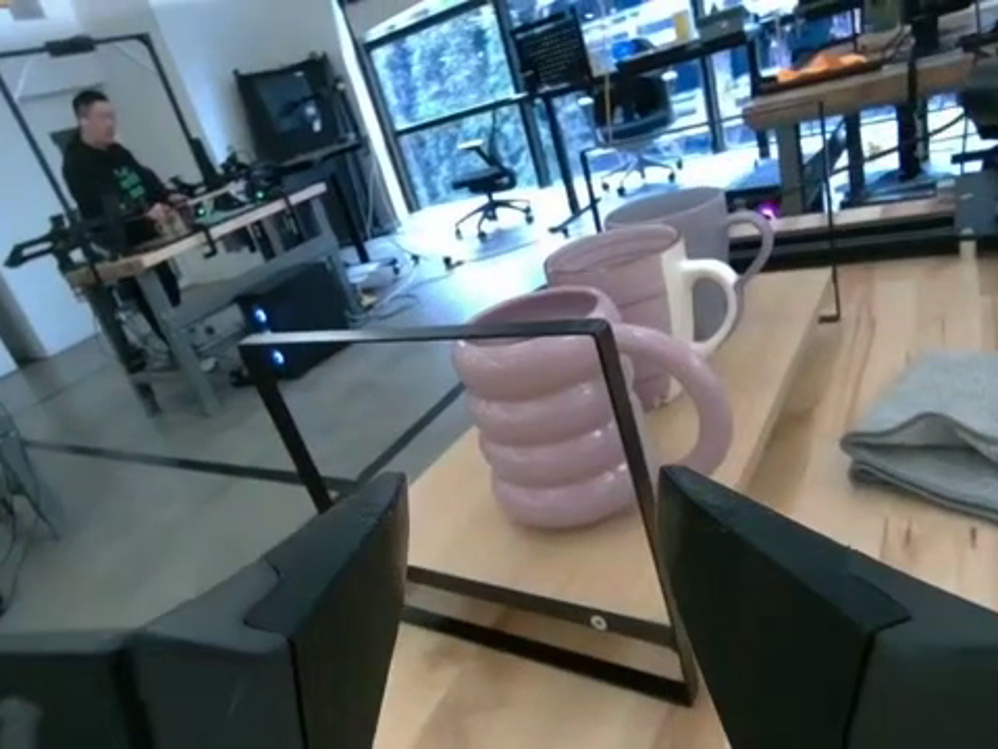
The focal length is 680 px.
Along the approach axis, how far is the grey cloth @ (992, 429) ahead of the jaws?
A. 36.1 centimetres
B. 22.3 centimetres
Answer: B.
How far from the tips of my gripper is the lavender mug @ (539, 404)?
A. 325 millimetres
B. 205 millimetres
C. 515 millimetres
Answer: B.
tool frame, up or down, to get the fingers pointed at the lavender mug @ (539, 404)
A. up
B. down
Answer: B.
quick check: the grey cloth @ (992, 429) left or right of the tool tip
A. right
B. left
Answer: A.
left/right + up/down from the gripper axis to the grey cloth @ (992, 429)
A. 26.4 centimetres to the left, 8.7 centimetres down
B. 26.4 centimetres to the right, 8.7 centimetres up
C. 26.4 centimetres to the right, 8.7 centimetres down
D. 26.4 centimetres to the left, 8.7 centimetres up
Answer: C.
